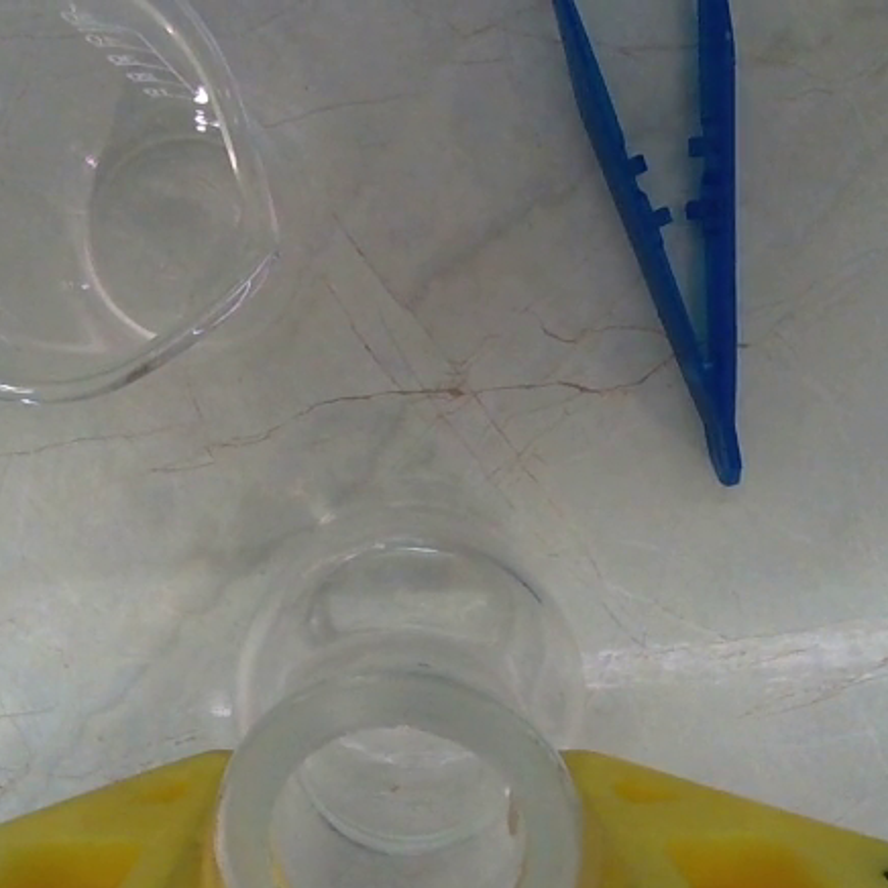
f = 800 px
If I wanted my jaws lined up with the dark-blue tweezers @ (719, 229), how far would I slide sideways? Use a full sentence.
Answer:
The TCP must translate sideways to align with the dark-blue tweezers @ (719, 229), by 5.5 cm right.
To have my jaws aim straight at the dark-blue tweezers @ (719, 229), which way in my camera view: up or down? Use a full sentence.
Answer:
In the wrist camera image, pointing straight at the dark-blue tweezers @ (719, 229) requires the gripper to move up.
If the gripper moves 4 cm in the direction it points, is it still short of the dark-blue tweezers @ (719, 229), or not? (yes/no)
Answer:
yes
